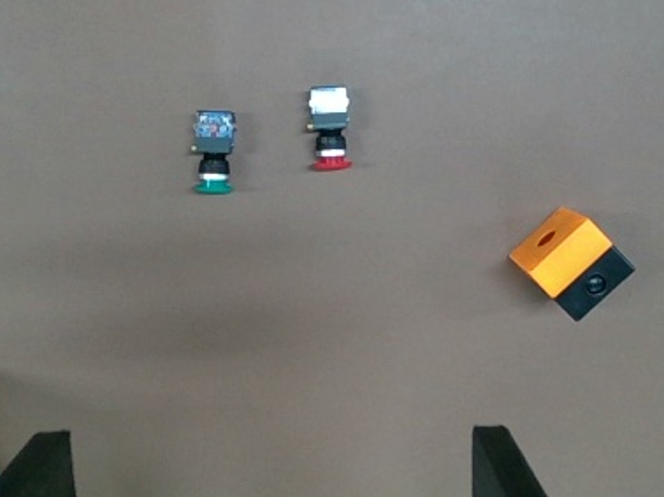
the orange block_width ... 2.8 in.
the orange block z-depth ... 23.7 in.
